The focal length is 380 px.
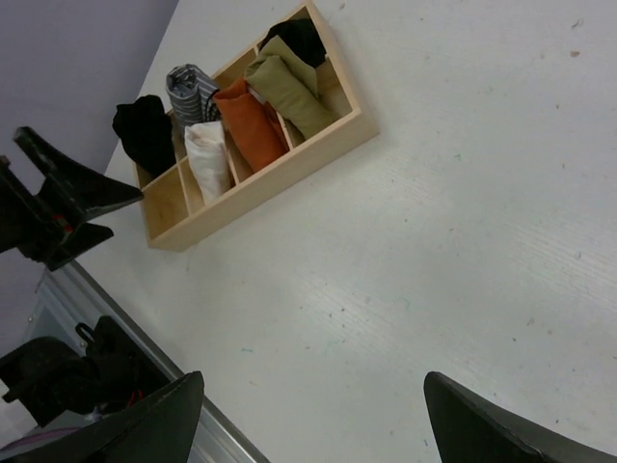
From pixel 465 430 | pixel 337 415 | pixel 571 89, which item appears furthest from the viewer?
pixel 337 415

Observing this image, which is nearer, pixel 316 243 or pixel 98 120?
pixel 316 243

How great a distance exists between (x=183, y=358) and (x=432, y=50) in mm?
479

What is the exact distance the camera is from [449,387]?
11.0 cm

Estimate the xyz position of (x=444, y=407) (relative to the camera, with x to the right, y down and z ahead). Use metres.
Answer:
(0.038, 0.051, 0.112)

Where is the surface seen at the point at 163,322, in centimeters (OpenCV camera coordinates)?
(-21.7, 12.1, 53.6)

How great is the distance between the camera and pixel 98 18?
0.576m

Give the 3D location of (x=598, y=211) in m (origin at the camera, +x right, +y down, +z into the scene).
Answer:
(0.223, -0.020, 0.296)

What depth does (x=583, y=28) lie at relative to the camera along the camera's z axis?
0.965 ft

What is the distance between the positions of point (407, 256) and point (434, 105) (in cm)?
14.3

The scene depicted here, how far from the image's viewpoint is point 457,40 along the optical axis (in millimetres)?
337

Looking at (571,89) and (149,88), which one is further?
(149,88)

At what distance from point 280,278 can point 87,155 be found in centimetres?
46.7

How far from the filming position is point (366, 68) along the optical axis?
0.377 metres

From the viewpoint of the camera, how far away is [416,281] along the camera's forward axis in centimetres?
36.5

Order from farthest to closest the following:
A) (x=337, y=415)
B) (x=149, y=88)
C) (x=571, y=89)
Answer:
(x=149, y=88) > (x=337, y=415) > (x=571, y=89)

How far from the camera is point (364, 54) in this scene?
0.377 m

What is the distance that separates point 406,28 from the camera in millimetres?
357

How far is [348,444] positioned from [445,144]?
326mm

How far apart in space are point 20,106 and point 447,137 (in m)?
0.606

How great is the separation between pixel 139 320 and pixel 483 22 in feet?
1.852

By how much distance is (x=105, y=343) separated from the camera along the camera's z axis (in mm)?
519
